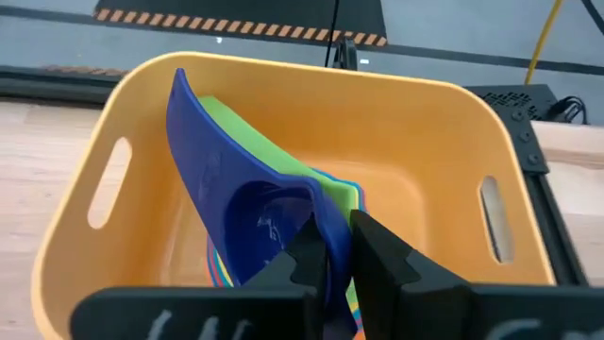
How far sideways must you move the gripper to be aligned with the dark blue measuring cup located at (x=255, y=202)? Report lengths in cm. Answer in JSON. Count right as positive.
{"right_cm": -2.8}
